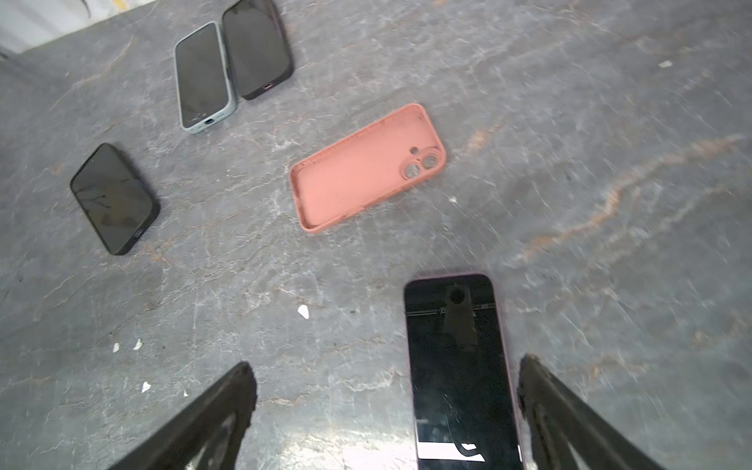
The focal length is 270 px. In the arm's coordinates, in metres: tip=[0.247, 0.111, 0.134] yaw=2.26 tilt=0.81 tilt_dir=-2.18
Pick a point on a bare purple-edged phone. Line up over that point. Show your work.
Bare purple-edged phone: at (457, 366)
Going straight down, the gripper lands at: (425, 344)
Gap right in the image ≈ 0.022 m
Gap up in the image ≈ -0.014 m
Image right, in the arm's axes = (cos(yaw), sin(yaw)) = (cos(2.26), sin(2.26)) = (-0.636, 0.772)
Image up, in the arm's axes = (-sin(yaw), cos(yaw)) = (-0.772, -0.636)
Move = gap right · image right + gap up · image up = 0.022 · (-0.636, 0.772) + (-0.014) · (-0.772, -0.636) = (-0.003, 0.026) m
New position = tip + move = (0.247, 0.111) + (-0.003, 0.026) = (0.244, 0.137) m
Length of the move = √((-0.003)² + 0.026²) = 0.026 m
Lined up before moving (within 0.02 m)? 0.026 ≥ 0.02, so no
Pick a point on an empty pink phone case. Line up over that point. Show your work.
Empty pink phone case: at (366, 167)
Going straight down, the gripper lands at: (425, 344)
Gap right in the image ≈ -0.049 m
Gap up in the image ≈ 0.149 m
Image right, in the arm's axes = (cos(yaw), sin(yaw)) = (cos(2.26), sin(2.26)) = (-0.636, 0.772)
Image up, in the arm's axes = (-sin(yaw), cos(yaw)) = (-0.772, -0.636)
Move = gap right · image right + gap up · image up = -0.049 · (-0.636, 0.772) + 0.149 · (-0.772, -0.636) = (-0.084, -0.133) m
New position = tip + move = (0.247, 0.111) + (-0.084, -0.133) = (0.163, -0.022) m
Length of the move = √((-0.084)² + (-0.133)²) = 0.157 m
Lined up before moving (within 0.02 m)? 0.157 ≥ 0.02, so no
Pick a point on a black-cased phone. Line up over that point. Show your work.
Black-cased phone: at (114, 199)
Going straight down, the gripper lands at: (425, 344)
Gap right in the image ≈ -0.372 m
Gap up in the image ≈ 0.150 m
Image right, in the arm's axes = (cos(yaw), sin(yaw)) = (cos(2.26), sin(2.26)) = (-0.636, 0.772)
Image up, in the arm's axes = (-sin(yaw), cos(yaw)) = (-0.772, -0.636)
Move = gap right · image right + gap up · image up = -0.372 · (-0.636, 0.772) + 0.150 · (-0.772, -0.636) = (0.121, -0.383) m
New position = tip + move = (0.247, 0.111) + (0.121, -0.383) = (0.368, -0.272) m
Length of the move = √(0.121² + (-0.383)²) = 0.402 m
Lined up before moving (within 0.02 m)? 0.402 ≥ 0.02, so no
